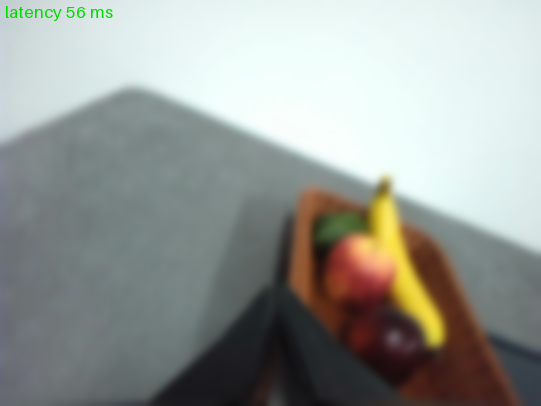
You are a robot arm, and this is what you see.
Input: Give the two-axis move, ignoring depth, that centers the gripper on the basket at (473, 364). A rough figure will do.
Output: right 7in and down 7in
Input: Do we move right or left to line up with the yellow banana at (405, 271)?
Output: right
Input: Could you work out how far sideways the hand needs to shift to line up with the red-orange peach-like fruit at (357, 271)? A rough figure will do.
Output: right 3in
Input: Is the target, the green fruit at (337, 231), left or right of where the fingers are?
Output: right
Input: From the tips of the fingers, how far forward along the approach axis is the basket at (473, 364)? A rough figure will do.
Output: about 6in
